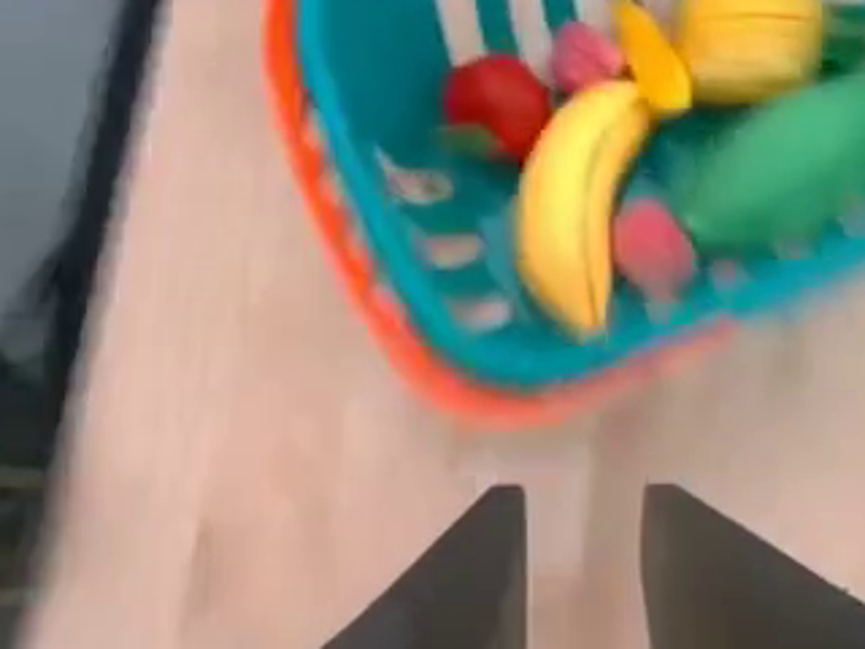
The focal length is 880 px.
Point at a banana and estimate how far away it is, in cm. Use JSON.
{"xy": [577, 190], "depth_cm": 29.9}
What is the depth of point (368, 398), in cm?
32.5
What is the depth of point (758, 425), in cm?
31.6
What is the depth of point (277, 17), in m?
0.262
